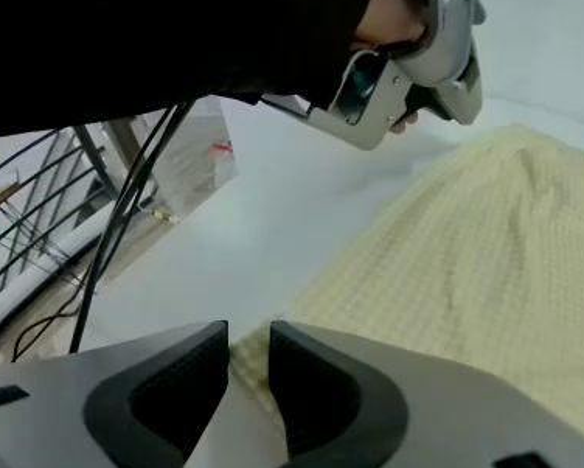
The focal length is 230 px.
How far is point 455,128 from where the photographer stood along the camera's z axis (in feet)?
0.81

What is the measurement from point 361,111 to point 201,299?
16.1 centimetres

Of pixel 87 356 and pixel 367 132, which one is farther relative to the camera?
pixel 367 132

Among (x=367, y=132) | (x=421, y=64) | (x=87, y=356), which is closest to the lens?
(x=87, y=356)

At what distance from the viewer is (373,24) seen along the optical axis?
90 millimetres

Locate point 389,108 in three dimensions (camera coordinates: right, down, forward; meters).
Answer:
(0.063, -0.076, 0.131)

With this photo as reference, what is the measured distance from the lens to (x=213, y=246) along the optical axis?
0.596ft

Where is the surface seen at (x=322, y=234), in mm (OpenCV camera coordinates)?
(23, 0, 176)

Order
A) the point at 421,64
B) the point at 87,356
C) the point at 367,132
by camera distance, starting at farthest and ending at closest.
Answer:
the point at 367,132, the point at 421,64, the point at 87,356

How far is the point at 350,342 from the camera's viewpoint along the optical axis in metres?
0.09

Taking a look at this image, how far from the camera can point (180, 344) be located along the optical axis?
0.08 meters

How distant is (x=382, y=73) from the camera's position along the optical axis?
112 millimetres

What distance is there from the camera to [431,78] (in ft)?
0.36

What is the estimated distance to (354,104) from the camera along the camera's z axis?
0.13 meters

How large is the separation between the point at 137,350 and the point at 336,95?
15.1 centimetres

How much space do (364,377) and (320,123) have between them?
0.12 metres

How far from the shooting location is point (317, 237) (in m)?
0.17

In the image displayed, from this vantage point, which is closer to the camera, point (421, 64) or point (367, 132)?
point (421, 64)

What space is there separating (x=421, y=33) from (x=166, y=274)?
0.770 ft

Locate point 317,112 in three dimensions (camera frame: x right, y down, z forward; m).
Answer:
(0.016, -0.067, 0.121)

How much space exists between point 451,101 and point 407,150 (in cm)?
7.7

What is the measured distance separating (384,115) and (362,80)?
1.04 inches
